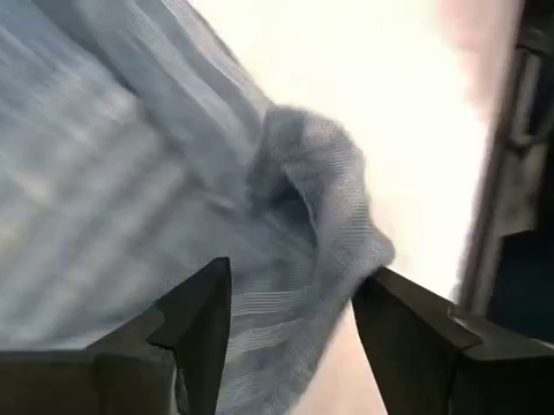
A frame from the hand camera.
Give the depth of the point at column 278, row 212 relative to the camera.
A. 75 mm B. 36 mm C. 156 mm D. 323 mm
C
Between the point at column 256, row 226 and the point at column 509, row 99, which is at greater depth?
A. the point at column 256, row 226 B. the point at column 509, row 99
B
Please report the distance between the lens and the point at column 353, row 96.
A. 183 mm B. 125 mm
A
Of the point at column 492, row 85 and the point at column 49, row 20, which lies nearer to the camera?
A. the point at column 49, row 20 B. the point at column 492, row 85
A
What is the distance between the camera and the point at column 381, row 155?
A. 117 mm B. 187 mm C. 74 mm D. 297 mm
B
how far apart the point at column 381, row 155 and the point at column 49, row 20
A. 33 mm B. 72 mm C. 156 mm
C
